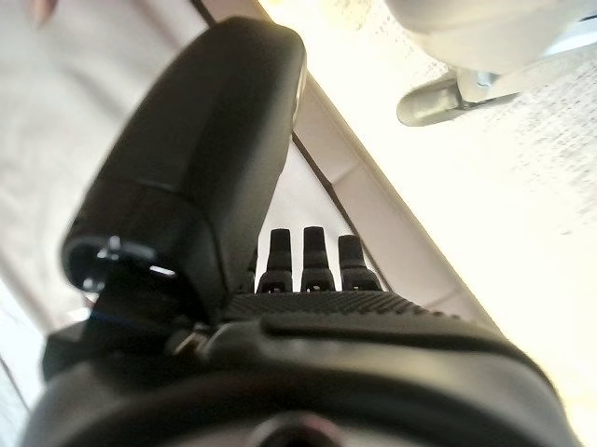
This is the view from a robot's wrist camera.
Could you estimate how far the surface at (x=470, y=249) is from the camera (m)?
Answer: Looking through the camera, the surface at (x=470, y=249) is about 0.531 metres away.
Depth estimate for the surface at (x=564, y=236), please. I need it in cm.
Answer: The range from the camera to the surface at (x=564, y=236) is 46.4 centimetres.
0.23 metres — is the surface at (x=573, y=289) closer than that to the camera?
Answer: nope
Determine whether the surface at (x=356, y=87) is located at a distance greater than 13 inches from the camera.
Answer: yep
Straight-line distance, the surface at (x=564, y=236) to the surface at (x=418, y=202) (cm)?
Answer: The 3D distance between the surface at (x=564, y=236) and the surface at (x=418, y=202) comes to 23.0 centimetres.
